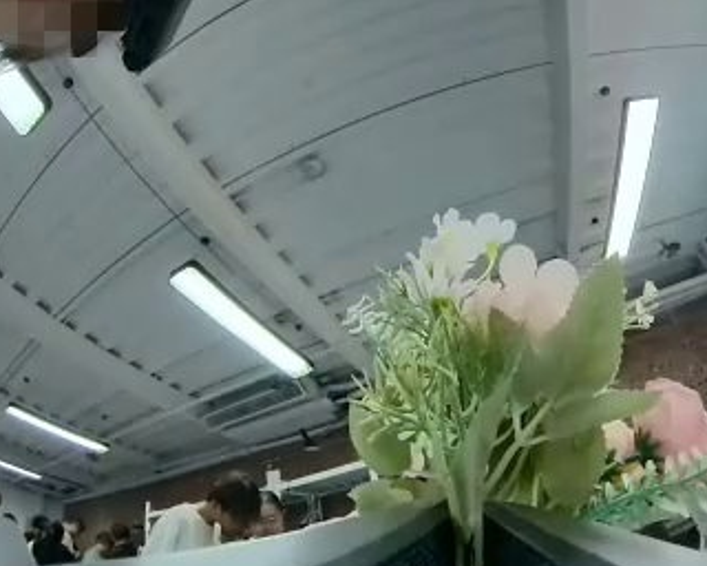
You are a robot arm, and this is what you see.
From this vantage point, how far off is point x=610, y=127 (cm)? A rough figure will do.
157 centimeters
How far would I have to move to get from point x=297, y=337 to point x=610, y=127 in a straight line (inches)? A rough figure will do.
108 inches
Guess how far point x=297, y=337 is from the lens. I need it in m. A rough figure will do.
2.85 meters
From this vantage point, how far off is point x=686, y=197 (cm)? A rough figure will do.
184 centimeters
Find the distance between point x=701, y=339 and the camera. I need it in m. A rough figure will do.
1.97 meters
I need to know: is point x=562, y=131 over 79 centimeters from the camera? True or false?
true
